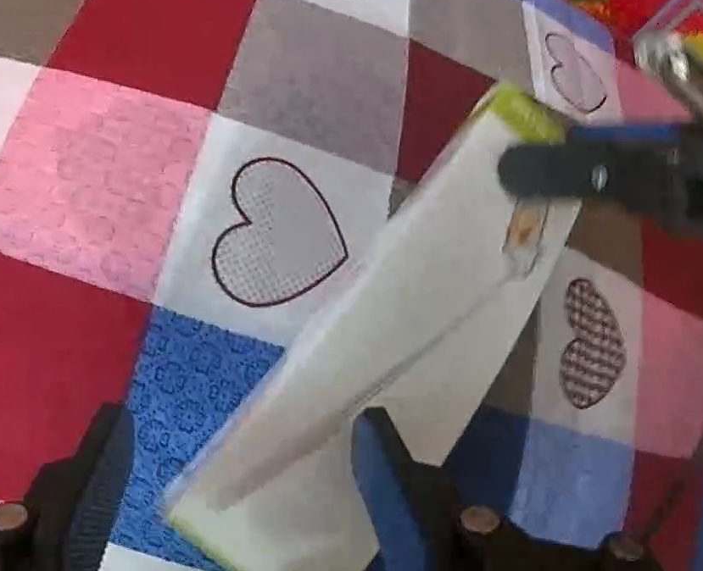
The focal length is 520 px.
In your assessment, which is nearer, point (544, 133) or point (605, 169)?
point (605, 169)

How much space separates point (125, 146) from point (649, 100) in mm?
317

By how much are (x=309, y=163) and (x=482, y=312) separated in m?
0.086

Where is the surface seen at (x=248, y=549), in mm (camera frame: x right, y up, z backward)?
(-24, -68, -120)

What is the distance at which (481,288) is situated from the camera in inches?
6.06

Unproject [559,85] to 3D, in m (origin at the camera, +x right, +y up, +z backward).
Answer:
(0.120, 0.107, -0.257)

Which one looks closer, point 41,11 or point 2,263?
point 2,263

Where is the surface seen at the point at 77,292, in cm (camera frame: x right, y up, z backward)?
(-8.8, -0.2, -15.1)

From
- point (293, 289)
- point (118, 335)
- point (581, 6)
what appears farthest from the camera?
point (581, 6)

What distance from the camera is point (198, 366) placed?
0.520 ft

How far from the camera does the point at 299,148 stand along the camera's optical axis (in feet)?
0.629

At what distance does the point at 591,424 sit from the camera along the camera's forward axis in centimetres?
20.5

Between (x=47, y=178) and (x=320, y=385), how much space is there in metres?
0.118

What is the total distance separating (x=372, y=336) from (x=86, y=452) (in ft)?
0.259

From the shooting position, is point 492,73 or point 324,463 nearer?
point 324,463

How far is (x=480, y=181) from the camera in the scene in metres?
0.165

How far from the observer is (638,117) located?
0.279 m

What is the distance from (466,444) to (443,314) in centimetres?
6.2

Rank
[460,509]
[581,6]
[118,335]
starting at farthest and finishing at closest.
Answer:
[581,6] > [118,335] > [460,509]

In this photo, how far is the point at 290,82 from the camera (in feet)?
0.652

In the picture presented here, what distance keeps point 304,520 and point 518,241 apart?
106mm

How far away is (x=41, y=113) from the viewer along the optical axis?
161 millimetres

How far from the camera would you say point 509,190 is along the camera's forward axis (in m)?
0.166
